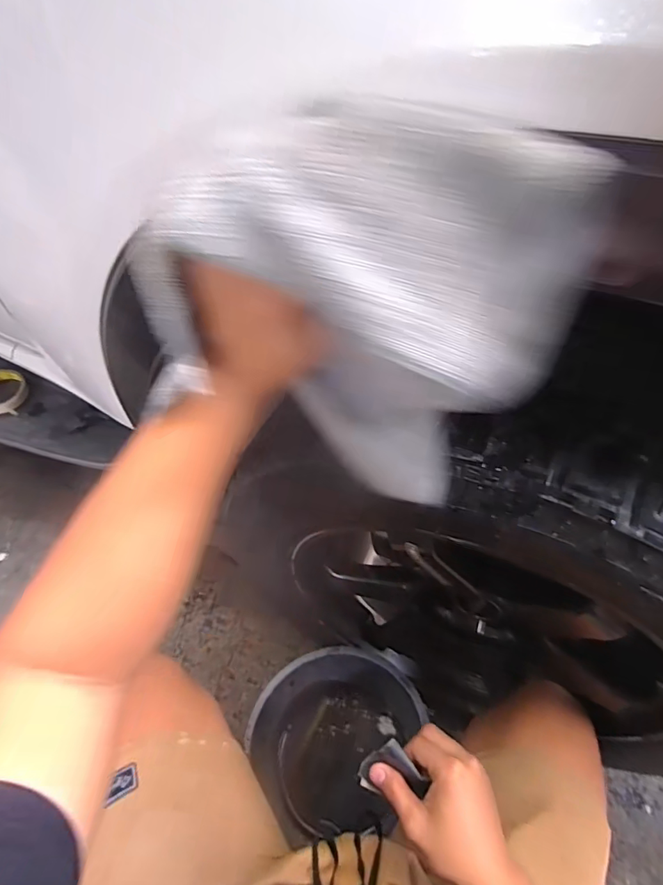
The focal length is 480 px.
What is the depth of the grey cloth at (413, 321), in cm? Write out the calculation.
Opposite edges: (139, 227), (551, 365)
Physical size ≈ 26.6 cm
Size in the image = √((551 - 139)² + (365 - 227)²) = 434 px
Distance from the camera = focal length · physical size / size in the image = 480 · 26.6 / 434 = 29.4 cm
